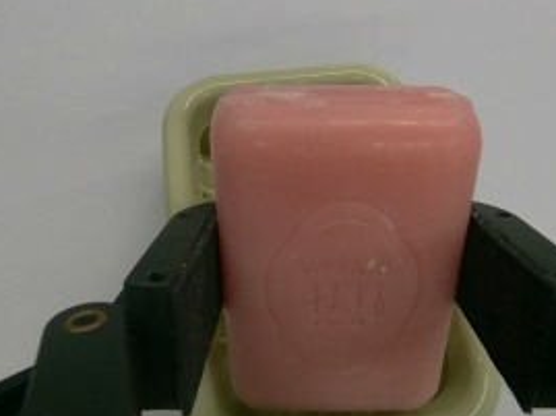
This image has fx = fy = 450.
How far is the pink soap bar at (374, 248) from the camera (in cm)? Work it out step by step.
Real size ≈ 4.7 cm
Opposite edges: (222, 248), (461, 248)
Apparent size = 461 − 222 = 239 px
Depth = focal length × real size ÷ apparent size = 450 × 4.7 ÷ 239 = 8.8 cm
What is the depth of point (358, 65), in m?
0.16
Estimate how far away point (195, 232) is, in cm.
8.5
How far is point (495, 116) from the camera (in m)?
0.19
